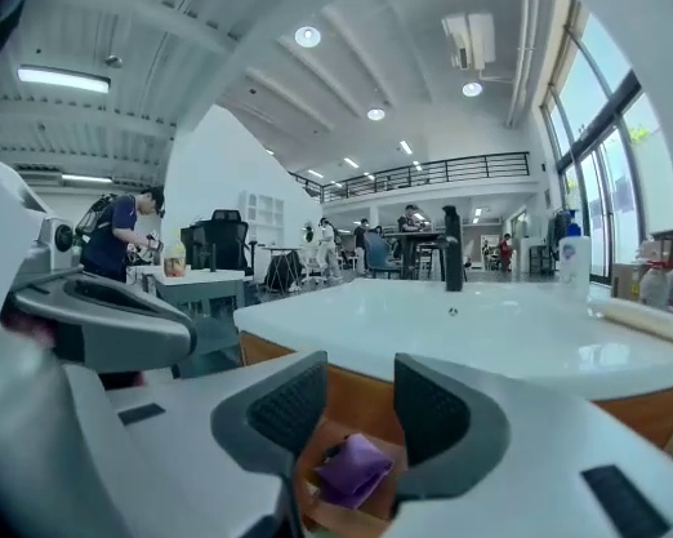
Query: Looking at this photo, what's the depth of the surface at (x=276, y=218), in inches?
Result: approximately 170.7 in
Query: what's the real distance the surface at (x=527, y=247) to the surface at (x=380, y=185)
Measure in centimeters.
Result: approximately 511.5 cm
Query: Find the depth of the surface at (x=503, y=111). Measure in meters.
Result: approximately 3.473 m
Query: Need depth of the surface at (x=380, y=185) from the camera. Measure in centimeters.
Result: approximately 646.5 cm
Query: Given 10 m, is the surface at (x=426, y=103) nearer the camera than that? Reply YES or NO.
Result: YES
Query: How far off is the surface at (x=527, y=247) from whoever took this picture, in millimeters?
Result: approximately 3706 mm
